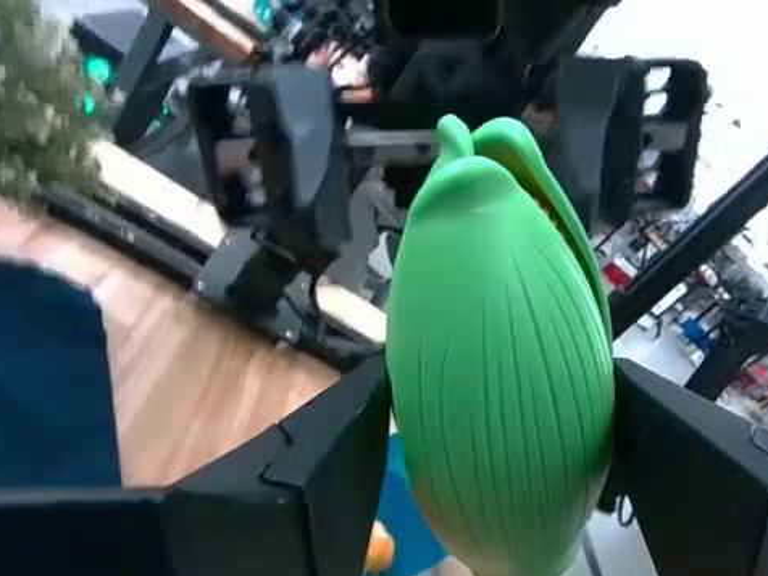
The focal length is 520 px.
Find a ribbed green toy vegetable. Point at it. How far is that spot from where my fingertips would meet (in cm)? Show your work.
Where the fingertips would meet: pixel (508, 386), depth: about 11.0 cm
Ribbed green toy vegetable: pixel (497, 349), depth: about 8.2 cm
Forward = object depth - fingertip depth = 8.2 - 11.0 = -2.8 cm
Right of the fingertips: about -0.4 cm
Down from the fingertips: about -1.1 cm
Total distance = sqrt(forward^2 + right^2 + down^2) = sqrt((-2.8)^2 + (-0.4)^2 + (-1.1)^2) = 3.0 cm
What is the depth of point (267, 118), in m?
0.164
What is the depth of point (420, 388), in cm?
8.6
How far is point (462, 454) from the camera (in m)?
0.086
